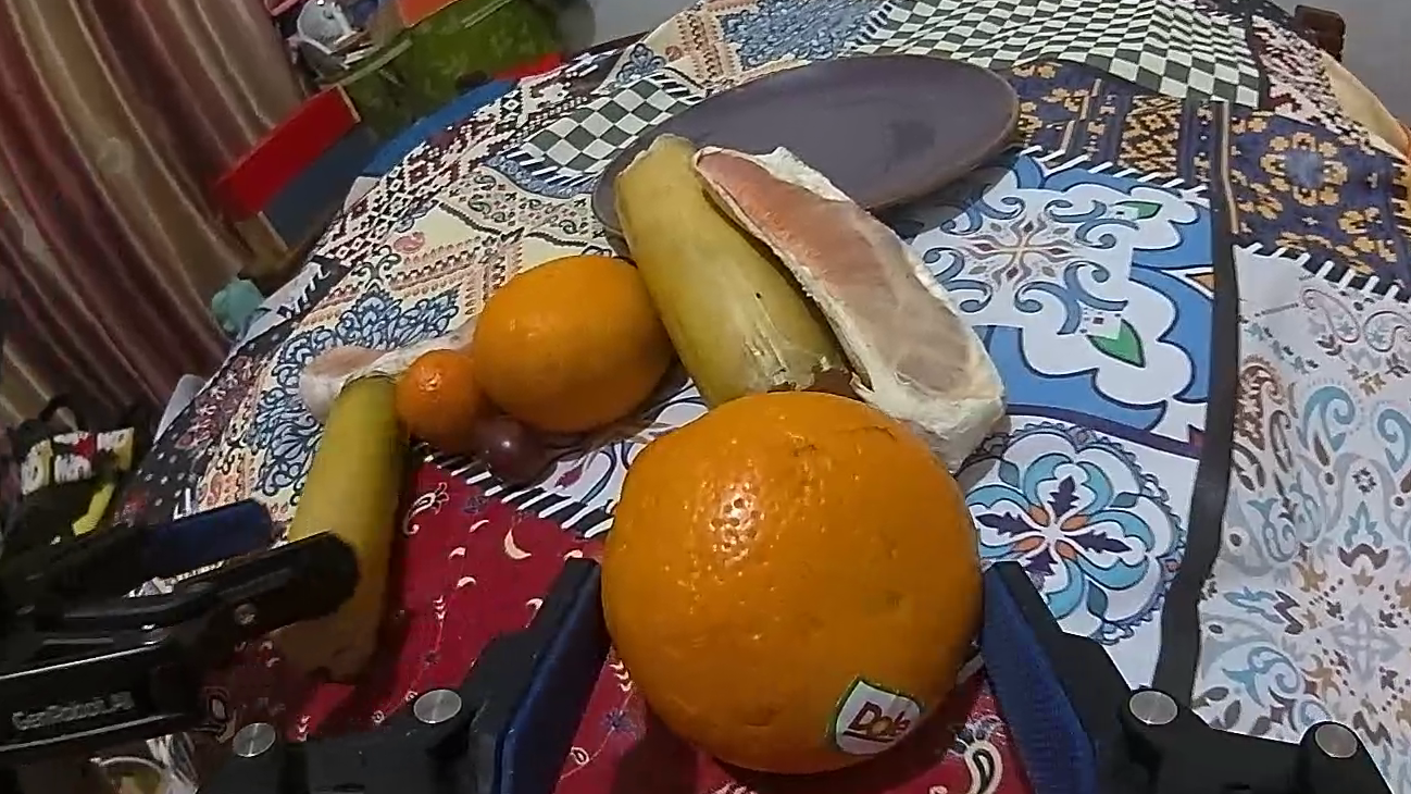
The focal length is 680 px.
* **straight-line distance the large orange near [794, 593] to the dark plate near [890, 126]:** 25.6 cm
* **width (the large orange near [794, 593]):** 6.0 cm
* **closer one (the dark plate, the large orange near [794, 593]):** The large orange
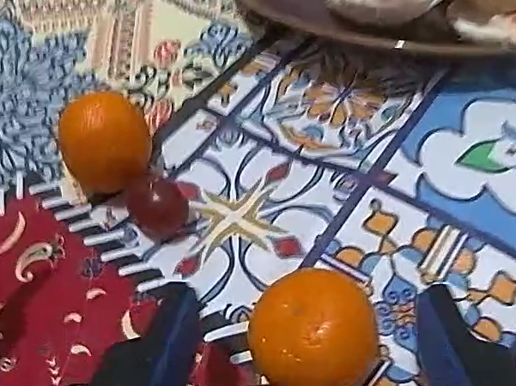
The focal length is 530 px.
* **width (the dark red fruit near [154, 202]):** 2.3 cm
